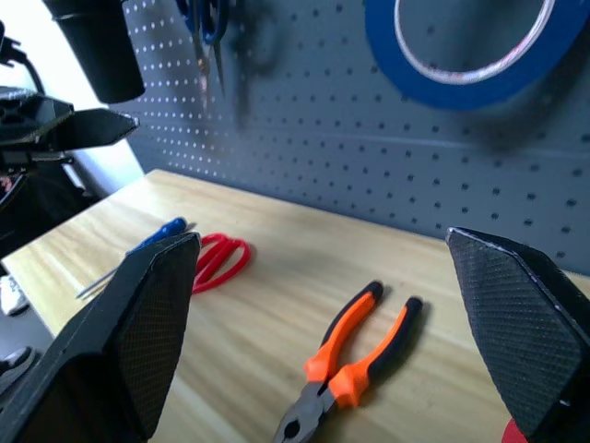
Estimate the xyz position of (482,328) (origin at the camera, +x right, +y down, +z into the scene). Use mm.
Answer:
(45, 25, 85)

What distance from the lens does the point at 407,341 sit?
0.266 meters

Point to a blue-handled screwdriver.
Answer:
(171, 228)

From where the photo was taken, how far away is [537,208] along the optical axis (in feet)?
0.955

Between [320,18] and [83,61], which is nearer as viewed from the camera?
[320,18]

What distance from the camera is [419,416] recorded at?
0.727 feet

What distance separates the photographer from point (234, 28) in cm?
37.9

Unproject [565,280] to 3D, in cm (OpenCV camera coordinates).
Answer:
(5.2, 1.1, 6.8)

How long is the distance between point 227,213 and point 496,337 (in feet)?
1.445

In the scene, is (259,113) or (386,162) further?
(259,113)

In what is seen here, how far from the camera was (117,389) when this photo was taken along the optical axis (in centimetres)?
6.0

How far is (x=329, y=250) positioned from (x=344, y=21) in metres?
0.211

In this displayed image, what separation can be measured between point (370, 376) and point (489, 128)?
204 millimetres

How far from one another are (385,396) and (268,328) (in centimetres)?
11.6

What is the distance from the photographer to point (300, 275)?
36.1cm

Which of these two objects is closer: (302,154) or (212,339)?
(212,339)

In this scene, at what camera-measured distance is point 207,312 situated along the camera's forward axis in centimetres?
35.4

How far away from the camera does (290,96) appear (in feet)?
1.279
